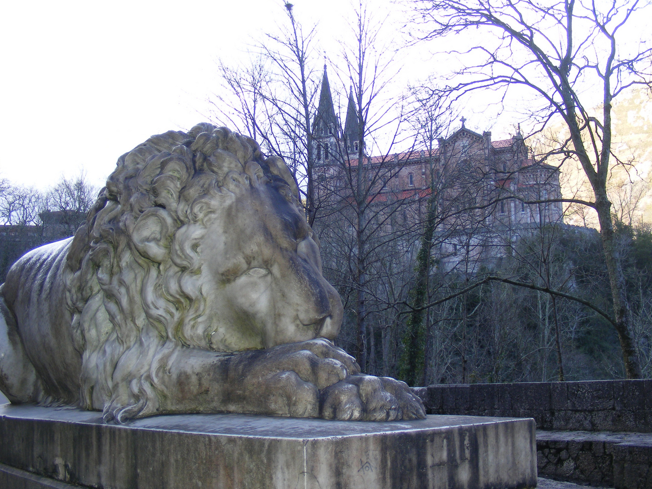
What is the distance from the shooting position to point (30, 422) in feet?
10.3

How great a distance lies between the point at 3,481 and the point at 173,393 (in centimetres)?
129

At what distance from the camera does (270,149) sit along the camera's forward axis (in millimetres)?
12046

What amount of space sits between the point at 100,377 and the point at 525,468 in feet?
6.69

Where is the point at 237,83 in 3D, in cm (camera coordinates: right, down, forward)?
(-183, -332, 1251)

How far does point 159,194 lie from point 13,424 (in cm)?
151

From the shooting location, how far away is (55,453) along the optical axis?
289cm

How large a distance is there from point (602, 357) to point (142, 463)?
27.8 m

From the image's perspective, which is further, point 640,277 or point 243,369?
point 640,277

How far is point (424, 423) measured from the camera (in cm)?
223

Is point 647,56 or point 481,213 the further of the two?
point 481,213

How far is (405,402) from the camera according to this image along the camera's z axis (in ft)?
7.90

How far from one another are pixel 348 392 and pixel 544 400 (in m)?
6.90

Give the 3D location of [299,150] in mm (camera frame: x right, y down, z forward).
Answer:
(-516, -1876, 12019)

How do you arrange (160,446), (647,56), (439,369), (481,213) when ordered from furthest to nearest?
(439,369) > (481,213) > (647,56) > (160,446)

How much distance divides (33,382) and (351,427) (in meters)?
2.75

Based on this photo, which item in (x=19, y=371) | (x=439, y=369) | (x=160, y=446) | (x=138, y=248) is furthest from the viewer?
(x=439, y=369)

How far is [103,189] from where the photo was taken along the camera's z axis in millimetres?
3485

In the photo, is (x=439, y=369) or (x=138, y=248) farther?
(x=439, y=369)

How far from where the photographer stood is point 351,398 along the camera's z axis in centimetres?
228

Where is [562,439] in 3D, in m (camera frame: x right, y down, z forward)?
(2.77, 2.28, 7.00)

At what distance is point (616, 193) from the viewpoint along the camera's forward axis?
126 ft

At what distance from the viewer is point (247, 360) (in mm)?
2611
